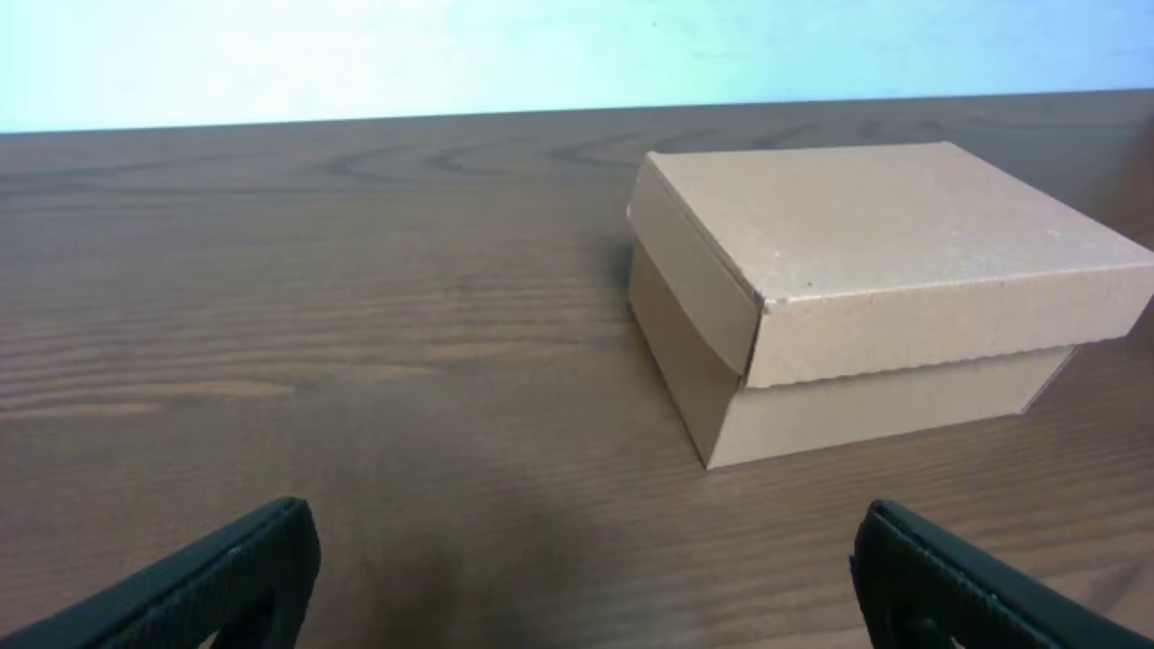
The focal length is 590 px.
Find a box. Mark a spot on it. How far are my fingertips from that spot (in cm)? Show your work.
Where the fingertips would meet: at (575, 532), depth ≈ 9.5 cm
Box: at (871, 287), depth ≈ 22.1 cm
Ahead = object depth - fingertip depth = 22.1 - 9.5 = 12.6 cm
Right of the fingertips ≈ 11.1 cm
Down from the fingertips ≈ -4.8 cm
Distance = √(ahead² + right² + down²) = √(12.6² + 11.1² + (-4.8)²) = 17.5 cm
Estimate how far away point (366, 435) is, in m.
0.284
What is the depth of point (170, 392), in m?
0.295
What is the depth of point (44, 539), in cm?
23.5
